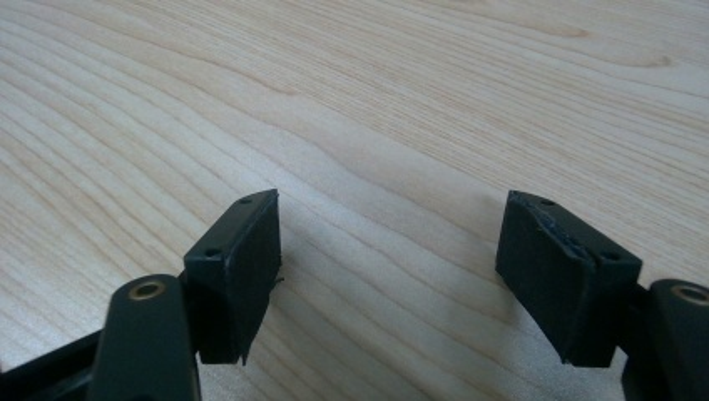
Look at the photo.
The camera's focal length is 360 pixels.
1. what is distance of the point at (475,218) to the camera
The camera is 0.114 metres from the point at (475,218).
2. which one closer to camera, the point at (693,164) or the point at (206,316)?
The point at (206,316) is nearer the lens.
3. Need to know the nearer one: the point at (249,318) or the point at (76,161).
The point at (249,318) is closest.
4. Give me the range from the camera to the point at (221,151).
Its depth is about 0.127 metres.
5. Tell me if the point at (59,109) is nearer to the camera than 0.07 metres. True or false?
false
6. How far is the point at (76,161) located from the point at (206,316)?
0.098 metres
